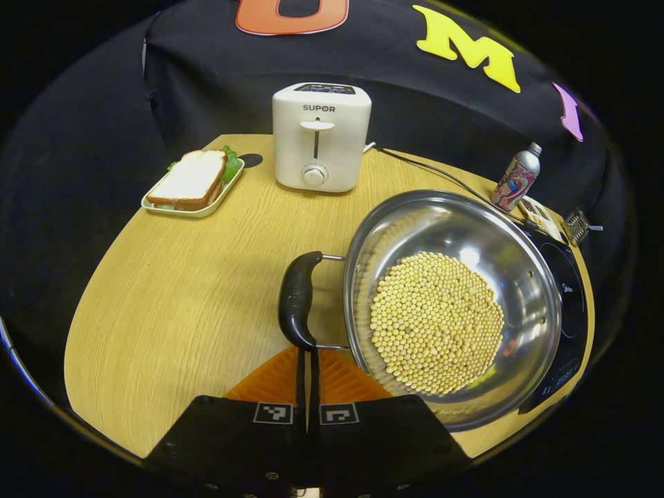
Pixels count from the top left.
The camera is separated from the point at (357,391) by 8 cm.
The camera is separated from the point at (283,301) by 13 cm.
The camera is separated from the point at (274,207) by 26 cm.
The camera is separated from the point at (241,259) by 21 cm.
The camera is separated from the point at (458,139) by 46 cm.
